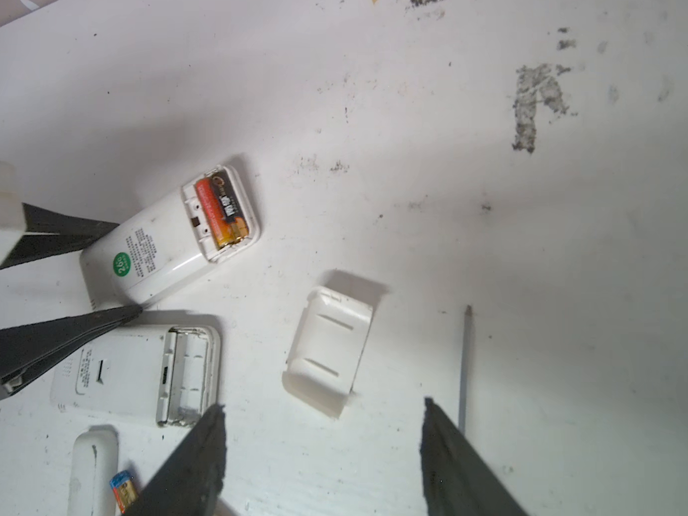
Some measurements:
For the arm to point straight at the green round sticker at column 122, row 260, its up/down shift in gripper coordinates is 3 cm down.
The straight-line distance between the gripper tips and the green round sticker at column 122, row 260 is 18 cm.
